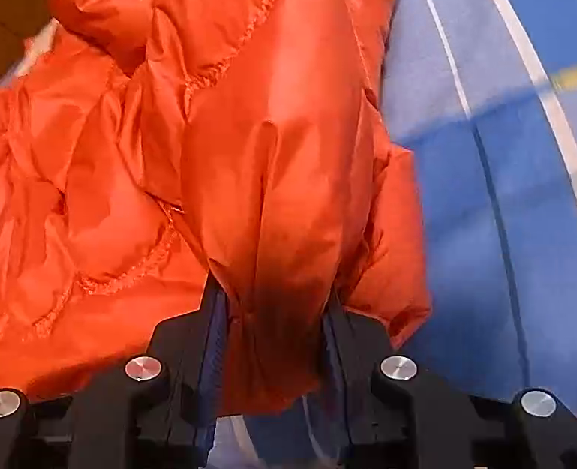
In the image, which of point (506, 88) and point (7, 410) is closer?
point (7, 410)

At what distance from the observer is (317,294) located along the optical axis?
10.8 centimetres

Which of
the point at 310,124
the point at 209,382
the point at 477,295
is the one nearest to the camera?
the point at 209,382

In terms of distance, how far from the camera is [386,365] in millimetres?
82

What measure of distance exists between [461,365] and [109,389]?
142mm

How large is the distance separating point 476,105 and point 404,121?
0.123 ft

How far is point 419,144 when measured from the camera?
8.42 inches

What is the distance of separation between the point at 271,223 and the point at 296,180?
1.2cm

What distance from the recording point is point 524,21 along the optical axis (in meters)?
0.199

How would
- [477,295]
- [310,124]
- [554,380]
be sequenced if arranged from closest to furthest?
[310,124]
[554,380]
[477,295]

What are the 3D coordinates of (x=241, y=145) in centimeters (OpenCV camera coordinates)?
(-1.2, -2.2, 11.1)

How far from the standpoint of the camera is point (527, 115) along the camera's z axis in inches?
7.34

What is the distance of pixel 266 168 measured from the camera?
10.9 cm

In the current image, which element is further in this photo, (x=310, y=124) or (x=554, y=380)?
(x=554, y=380)

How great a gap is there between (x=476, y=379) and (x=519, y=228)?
63mm

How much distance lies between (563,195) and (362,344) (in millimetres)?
129

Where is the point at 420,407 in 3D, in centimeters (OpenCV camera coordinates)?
(2.2, 3.0, 7.2)

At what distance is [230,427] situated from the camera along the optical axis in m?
0.227

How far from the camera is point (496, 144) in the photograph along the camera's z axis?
7.52 inches

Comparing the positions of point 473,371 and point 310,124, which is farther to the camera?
point 473,371

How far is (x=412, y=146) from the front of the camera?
0.216 metres

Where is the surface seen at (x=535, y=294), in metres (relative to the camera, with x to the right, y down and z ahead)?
(0.097, 0.026, 0.164)

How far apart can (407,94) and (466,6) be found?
65mm
